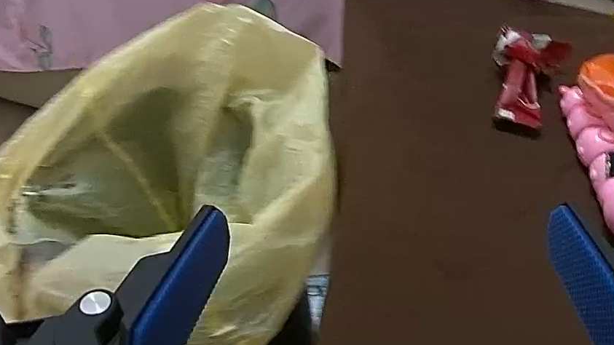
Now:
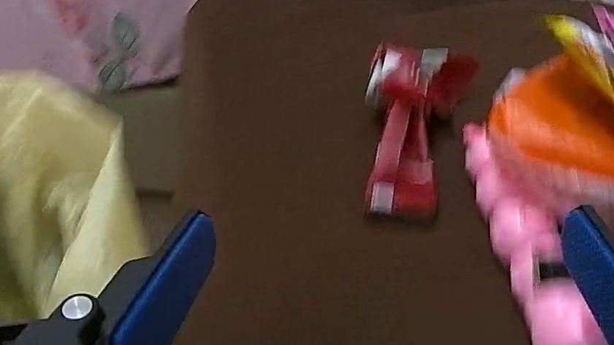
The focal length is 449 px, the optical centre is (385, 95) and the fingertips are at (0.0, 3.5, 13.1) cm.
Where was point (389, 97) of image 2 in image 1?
[511, 57]
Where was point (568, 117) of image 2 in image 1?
out of view
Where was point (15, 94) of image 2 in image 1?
[219, 19]
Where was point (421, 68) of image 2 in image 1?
[532, 43]
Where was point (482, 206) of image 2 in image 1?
[571, 130]
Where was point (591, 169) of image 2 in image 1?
out of view
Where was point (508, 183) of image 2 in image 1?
[590, 117]
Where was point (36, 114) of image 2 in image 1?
[238, 35]
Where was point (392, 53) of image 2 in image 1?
[512, 32]
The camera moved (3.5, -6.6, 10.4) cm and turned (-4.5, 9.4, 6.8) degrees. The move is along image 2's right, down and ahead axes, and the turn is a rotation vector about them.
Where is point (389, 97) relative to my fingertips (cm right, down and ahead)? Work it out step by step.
Same point in image 1: (511, 57)
Lens distortion: small
Without the rotation = (511, 57) rotated by (4.5, -9.4, -6.8) degrees = (428, 13)
Parallax in y = 13 - 97 = -84 px
Pixels from centre = 13 - 95 = -82 px
Depth = (focal length * move down - pixels from centre * move ahead) / parallax = (449 * (-6.6) - (-82) * 10.4) / (-84) = (-2963.4 - (-852.8)) / (-84) = -2110.6 / (-84) = 25.1 cm
Right of the camera = (x - centre x) * depth / focal length = (389 - 385) * 25.1 / 449 = 0.2 cm
Down from the camera = (y - centre y) * depth / focal length = (97 - 95) * 25.1 / 449 = 0.1 cm
From the fingertips = (right, down, depth) - fingertips = (0.2, 0.1, 25.1) - (0.0, 3.5, 13.1) = (0.2, -3.4, 12.0) cm
Would the fingertips close on that exact spot? no
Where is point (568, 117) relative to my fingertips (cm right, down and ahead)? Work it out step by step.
Same point in image 1: out of view, so can't triangulate
Estimated depth: about 21.5 cm
Right of the camera: about 9.3 cm
Down from the camera: about 1.1 cm
From the fingertips = (right, down, depth) - fingertips = (9.3, 1.1, 21.5) - (0.0, 3.5, 13.1) = (9.3, -2.4, 8.4) cm
Would the fingertips close on that exact spot? no
